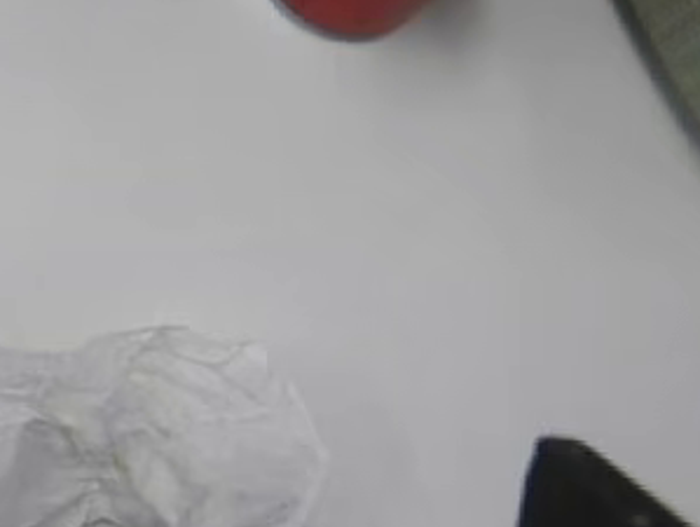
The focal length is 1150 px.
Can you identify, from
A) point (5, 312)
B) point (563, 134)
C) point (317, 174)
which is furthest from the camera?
point (563, 134)

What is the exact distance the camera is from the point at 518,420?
1.097ft

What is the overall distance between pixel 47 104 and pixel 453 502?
0.154m

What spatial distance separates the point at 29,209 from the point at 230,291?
5.8cm

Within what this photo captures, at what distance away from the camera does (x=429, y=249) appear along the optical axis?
335 mm

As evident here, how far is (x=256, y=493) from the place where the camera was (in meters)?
0.300

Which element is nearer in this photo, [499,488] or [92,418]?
[92,418]

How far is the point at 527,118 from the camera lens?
356 mm

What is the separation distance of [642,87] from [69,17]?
18.0cm

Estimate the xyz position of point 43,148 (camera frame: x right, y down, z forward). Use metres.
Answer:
(-0.082, -0.031, 0.299)

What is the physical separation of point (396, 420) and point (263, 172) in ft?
0.255

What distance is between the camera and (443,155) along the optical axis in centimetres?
34.3

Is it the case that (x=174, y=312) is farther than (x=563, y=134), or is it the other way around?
(x=563, y=134)

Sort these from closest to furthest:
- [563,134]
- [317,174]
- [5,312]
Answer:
[5,312]
[317,174]
[563,134]

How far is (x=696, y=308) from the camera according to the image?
14.33 inches

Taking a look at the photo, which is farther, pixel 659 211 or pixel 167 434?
pixel 659 211

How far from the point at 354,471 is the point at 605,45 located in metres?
0.158

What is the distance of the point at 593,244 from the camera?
1.166ft

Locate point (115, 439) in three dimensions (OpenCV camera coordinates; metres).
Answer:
(-0.060, 0.045, 0.290)

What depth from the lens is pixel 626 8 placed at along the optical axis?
1.240 feet

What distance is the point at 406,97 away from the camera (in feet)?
1.124

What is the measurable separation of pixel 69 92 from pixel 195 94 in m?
0.036

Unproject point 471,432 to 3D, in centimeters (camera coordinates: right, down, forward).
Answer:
(3.3, 4.7, 32.8)
